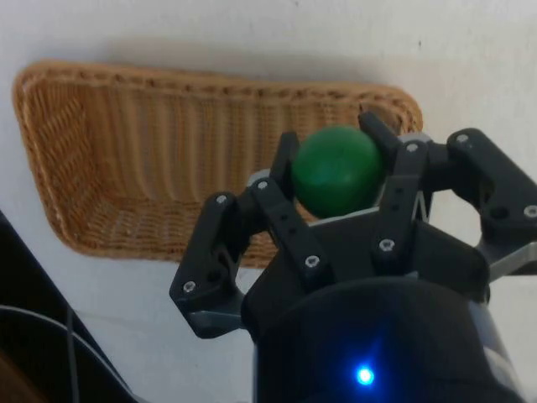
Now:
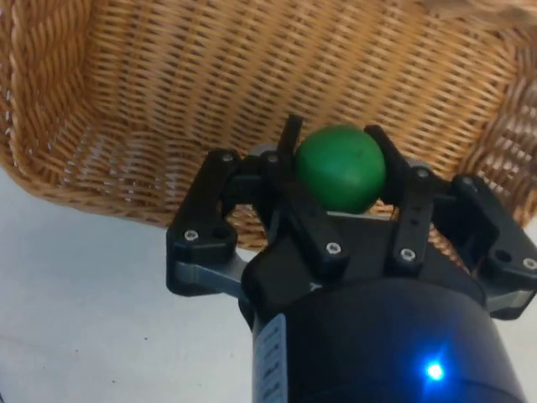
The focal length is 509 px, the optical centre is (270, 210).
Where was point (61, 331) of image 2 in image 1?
[149, 335]
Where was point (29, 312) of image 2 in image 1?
[125, 325]
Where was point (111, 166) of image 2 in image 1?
[127, 229]
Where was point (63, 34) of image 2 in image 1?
[77, 164]
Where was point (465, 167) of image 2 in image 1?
hidden
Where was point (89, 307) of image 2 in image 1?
[160, 317]
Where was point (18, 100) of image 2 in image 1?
[59, 207]
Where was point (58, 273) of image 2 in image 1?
[133, 296]
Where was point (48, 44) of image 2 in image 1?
[69, 173]
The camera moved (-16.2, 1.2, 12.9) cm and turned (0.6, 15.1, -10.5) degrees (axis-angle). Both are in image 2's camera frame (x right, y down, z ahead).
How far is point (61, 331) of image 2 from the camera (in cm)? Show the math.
Match in image 1: (149, 335)
Lens distortion: small
Without the rotation = (149, 335) rotated by (-0.6, -15.1, 10.5) degrees = (-31, 315)
Disparity in x = -31 - 61 = -92 px
Pixels from centre = -31 - 270 = -301 px
Depth = (focal length * move right - pixels from centre * move ahead) / disparity = (509 * (-16.2) - (-301) * 12.9) / (-92) = (-8245.8 - (-3882.9)) / (-92) = -4362.9 / (-92) = 47.4 cm
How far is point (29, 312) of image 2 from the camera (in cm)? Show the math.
Match in image 1: (125, 325)
Lens distortion: small
Without the rotation = (125, 325) rotated by (-0.6, -15.1, 10.5) degrees = (-59, 300)
Disparity in x = -59 - 29 = -88 px
Pixels from centre = -59 - 270 = -329 px
Depth = (focal length * move right - pixels from centre * move ahead) / disparity = (509 * (-16.2) - (-329) * 12.9) / (-88) = (-8245.8 - (-4244.1)) / (-88) = -4001.7 / (-88) = 45.5 cm
